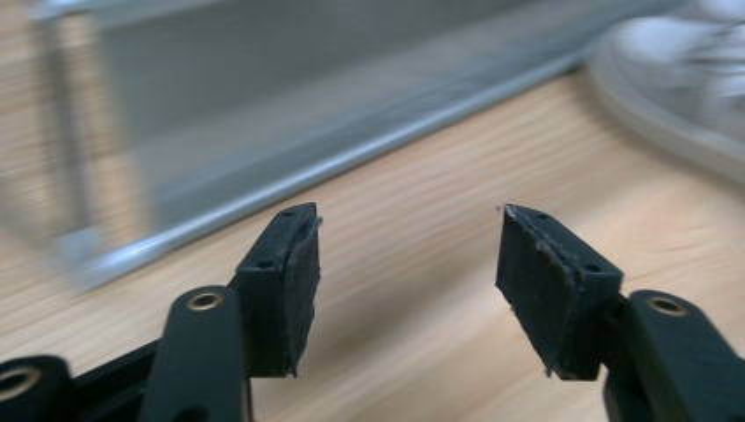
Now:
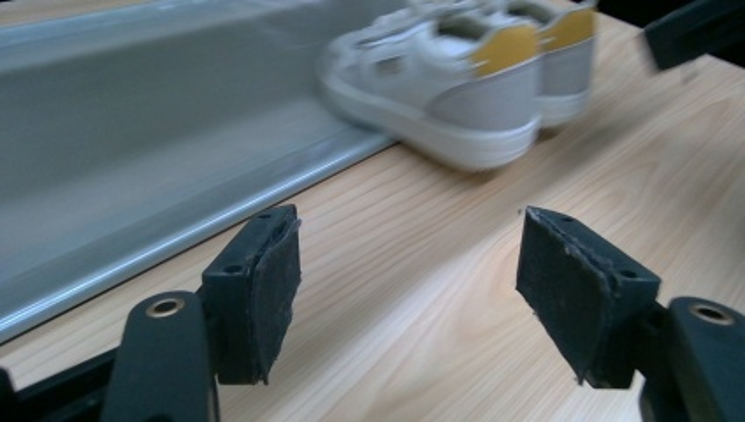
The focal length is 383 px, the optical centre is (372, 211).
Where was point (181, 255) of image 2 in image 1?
[348, 173]
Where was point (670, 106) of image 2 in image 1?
out of view
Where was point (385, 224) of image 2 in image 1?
[538, 160]
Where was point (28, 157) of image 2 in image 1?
[211, 82]
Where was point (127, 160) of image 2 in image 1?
[291, 88]
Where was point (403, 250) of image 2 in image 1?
[558, 186]
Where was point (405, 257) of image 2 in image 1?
[560, 193]
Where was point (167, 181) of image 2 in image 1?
[328, 108]
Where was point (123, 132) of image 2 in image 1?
[284, 63]
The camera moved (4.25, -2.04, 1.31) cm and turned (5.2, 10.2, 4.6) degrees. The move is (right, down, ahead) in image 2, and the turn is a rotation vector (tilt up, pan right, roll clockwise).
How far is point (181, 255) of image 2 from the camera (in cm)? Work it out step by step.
In image 1: (348, 173)
Lens distortion: small
Without the rotation = (348, 173) rotated by (-5.2, -10.2, -4.6) degrees = (277, 212)
Parallax in x = 277 - 181 = 96 px
Pixels from centre = 277 - 372 = -95 px
Depth = (focal length * move right - pixels from centre * move ahead) / parallax = (383 * 4.25 - (-95) * 1.31) / 96 = (1627.75 - (-124.45)) / 96 = 1752.2 / 96 = 18.3 cm
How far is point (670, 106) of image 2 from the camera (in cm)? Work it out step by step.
In image 1: out of view, so can't triangulate
Depth by eye ~ 31.7 cm
